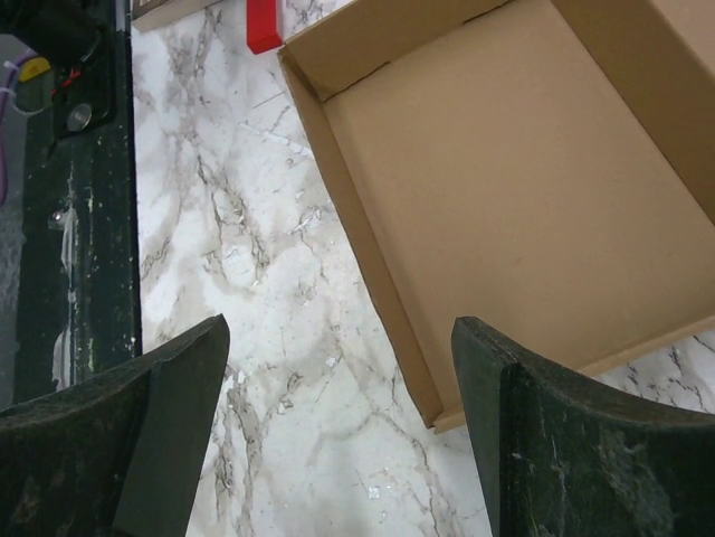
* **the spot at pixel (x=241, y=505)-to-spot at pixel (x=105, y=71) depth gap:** 14.5 centimeters
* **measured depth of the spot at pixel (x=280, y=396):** 29.5 centimeters
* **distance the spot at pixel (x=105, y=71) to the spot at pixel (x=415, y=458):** 45.1 centimeters
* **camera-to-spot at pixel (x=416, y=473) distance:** 25.7 centimeters
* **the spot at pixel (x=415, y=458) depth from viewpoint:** 25.9 centimeters
